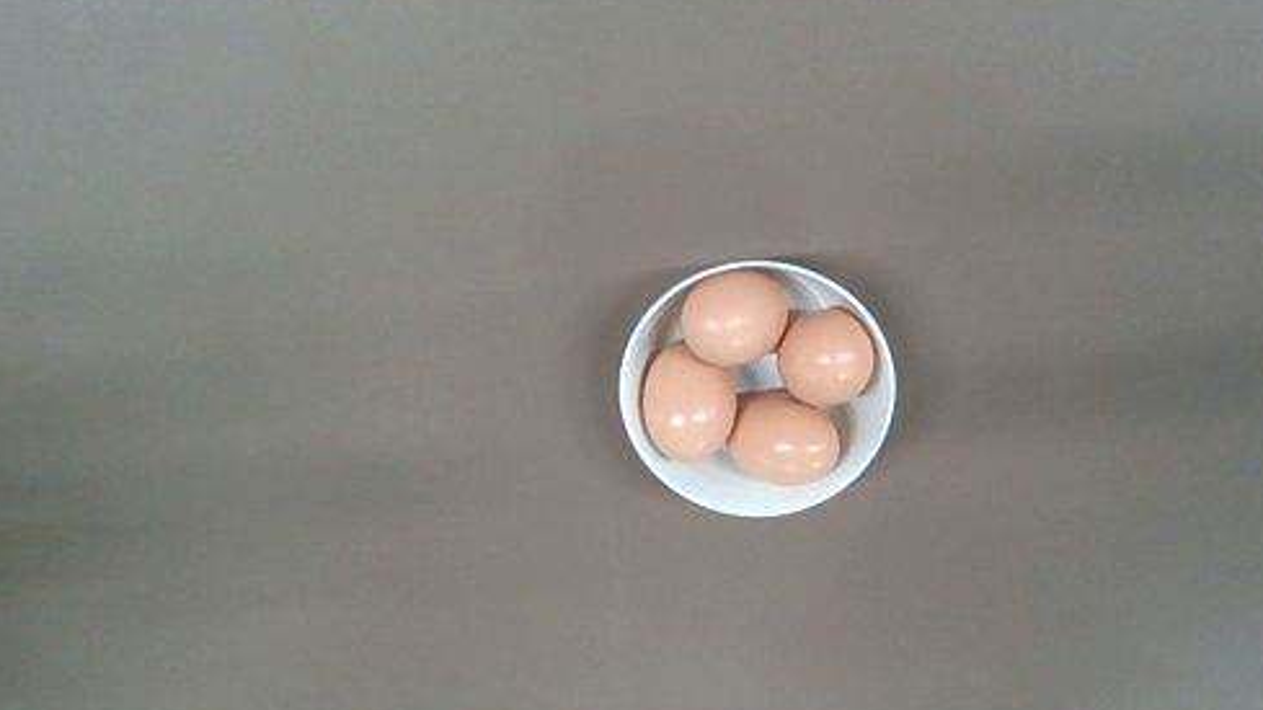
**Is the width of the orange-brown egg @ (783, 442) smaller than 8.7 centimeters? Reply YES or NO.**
YES

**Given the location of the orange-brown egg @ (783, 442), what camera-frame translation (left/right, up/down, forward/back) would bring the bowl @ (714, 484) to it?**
3.1 centimeters to the right, 1.9 centimeters up, 2.0 centimeters back

